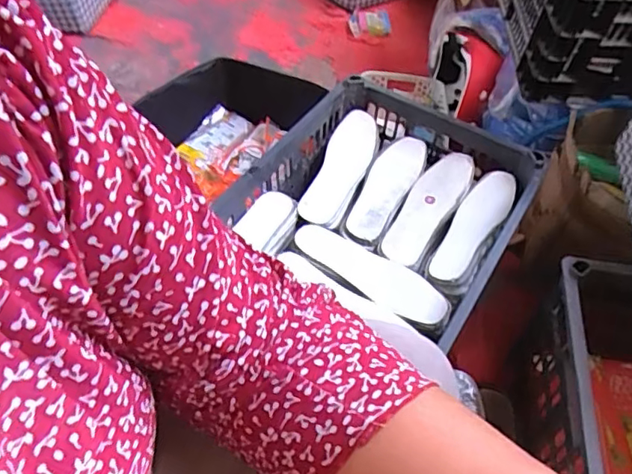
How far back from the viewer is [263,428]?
0.999 ft

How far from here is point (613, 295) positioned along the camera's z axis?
0.686m

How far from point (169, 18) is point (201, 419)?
1513mm

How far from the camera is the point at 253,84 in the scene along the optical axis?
43.21 inches

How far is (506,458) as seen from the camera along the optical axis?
0.882ft

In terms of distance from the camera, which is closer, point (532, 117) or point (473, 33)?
point (532, 117)

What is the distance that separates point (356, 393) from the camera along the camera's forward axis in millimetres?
294

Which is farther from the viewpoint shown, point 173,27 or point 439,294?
point 173,27

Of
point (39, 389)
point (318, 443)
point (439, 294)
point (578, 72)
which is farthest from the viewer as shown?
point (578, 72)

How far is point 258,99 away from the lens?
1.123 meters

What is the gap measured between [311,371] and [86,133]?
16.9cm

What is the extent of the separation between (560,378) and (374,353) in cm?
47.5

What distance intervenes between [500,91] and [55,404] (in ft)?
3.157

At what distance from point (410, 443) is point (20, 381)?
17.9cm

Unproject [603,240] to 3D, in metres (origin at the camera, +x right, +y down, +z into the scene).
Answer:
(0.417, 0.005, 0.793)

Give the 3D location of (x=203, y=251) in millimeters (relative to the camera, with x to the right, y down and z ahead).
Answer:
(-54, 7, 264)

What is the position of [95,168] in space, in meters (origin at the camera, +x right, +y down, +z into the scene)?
(-0.085, -0.026, 0.213)

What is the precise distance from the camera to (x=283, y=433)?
0.297 m

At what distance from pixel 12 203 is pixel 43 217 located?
1.1 centimetres

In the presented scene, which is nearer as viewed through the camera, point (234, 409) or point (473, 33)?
point (234, 409)

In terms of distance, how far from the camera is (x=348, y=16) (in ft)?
5.278

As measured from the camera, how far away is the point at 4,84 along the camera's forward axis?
0.185 m

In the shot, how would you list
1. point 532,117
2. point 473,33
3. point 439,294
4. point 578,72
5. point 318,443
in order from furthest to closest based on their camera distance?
point 473,33 → point 532,117 → point 578,72 → point 439,294 → point 318,443
